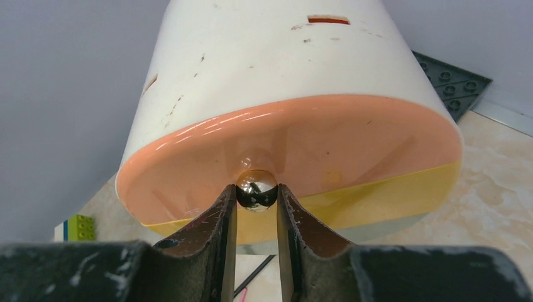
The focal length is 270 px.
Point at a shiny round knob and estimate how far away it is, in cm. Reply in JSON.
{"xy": [256, 182], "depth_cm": 13.2}
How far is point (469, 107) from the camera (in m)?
0.327
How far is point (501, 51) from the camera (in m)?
0.290
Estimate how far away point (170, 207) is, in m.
0.157
